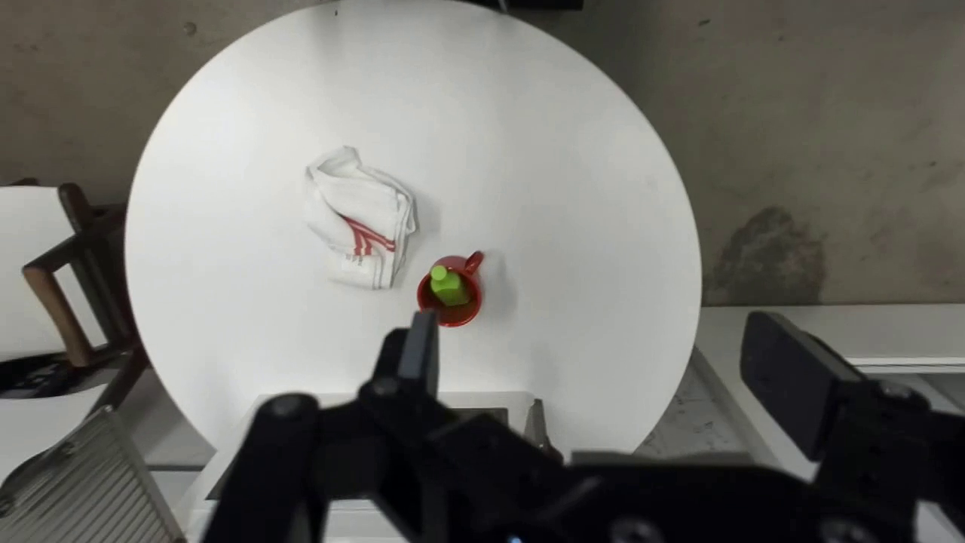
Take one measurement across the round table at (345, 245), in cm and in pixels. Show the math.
Real size ≈ 63.1 cm
Endpoints: (128, 275), (687, 198)
Size in pixels = √((687 - 128)² + (275 - 198)²) = 564 px
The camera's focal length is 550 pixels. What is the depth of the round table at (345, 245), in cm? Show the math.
Depth = focal length · real size / size in pixels = 550 · 63.1 / 564 = 61.5 cm
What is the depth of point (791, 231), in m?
1.308
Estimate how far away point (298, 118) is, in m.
0.560
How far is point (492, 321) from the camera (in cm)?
63.2
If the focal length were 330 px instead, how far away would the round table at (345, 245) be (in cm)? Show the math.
Depth = focal length · real size / size in pixels = 330 · 63.1 / 564 = 36.9 cm
